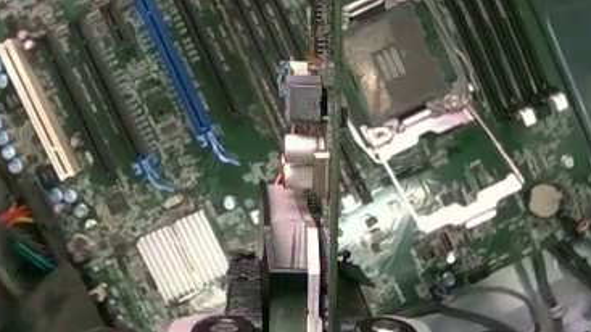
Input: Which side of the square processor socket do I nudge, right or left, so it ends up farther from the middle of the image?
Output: left
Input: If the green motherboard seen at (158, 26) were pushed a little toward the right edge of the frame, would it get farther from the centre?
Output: no
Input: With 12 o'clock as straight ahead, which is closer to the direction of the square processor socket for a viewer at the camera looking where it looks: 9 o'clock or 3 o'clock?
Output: 3 o'clock
